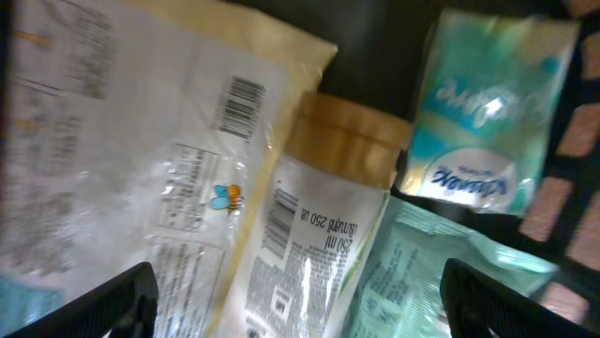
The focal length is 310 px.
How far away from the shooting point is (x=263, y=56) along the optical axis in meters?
0.13

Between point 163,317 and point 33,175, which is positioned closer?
point 33,175

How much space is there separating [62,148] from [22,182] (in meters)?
0.02

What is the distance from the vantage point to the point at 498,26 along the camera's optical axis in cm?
11.2

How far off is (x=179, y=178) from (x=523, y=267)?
14.5cm

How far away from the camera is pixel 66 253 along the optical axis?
12.7 centimetres

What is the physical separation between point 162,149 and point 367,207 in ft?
0.29

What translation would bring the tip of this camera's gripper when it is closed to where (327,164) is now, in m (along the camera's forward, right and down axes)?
(0.018, 0.011, -0.036)

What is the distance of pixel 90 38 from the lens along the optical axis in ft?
0.36

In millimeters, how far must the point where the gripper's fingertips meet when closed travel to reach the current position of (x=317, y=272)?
25

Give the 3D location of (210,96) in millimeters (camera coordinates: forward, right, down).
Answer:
(127, -38, -31)

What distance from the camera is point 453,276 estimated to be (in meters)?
0.09

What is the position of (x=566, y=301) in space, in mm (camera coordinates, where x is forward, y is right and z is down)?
(102, 90, 44)

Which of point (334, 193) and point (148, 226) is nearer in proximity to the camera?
point (334, 193)

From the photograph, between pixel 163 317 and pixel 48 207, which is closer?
pixel 48 207

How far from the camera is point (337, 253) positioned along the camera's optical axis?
0.383 ft

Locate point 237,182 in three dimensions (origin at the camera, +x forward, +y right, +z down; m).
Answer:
(0.140, -0.029, 0.006)

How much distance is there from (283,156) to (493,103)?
84 mm

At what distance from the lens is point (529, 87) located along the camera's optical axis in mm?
113

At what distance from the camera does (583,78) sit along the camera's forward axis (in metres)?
0.12

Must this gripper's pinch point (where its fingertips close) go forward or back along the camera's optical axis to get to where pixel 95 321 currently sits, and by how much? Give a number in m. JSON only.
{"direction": "back", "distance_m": 0.027}

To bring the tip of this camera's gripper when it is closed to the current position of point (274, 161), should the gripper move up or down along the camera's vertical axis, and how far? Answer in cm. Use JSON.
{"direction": "up", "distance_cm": 3.8}

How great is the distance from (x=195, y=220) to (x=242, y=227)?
0.02 metres

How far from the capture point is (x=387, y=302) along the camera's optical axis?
0.410 feet

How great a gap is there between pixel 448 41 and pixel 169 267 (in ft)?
0.51
